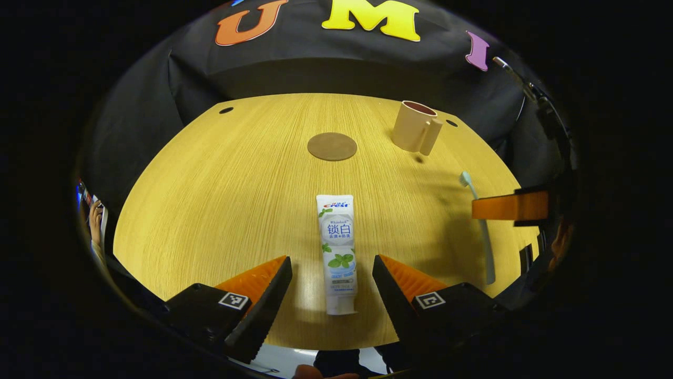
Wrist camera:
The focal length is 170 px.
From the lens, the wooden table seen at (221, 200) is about 20.2 centimetres away.
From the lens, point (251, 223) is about 18.6 centimetres away.
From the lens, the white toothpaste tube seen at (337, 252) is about 15.4 centimetres away.
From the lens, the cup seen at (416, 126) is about 25.6 centimetres away.
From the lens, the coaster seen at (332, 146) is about 28.8 centimetres away.
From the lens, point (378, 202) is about 22.0 centimetres away.
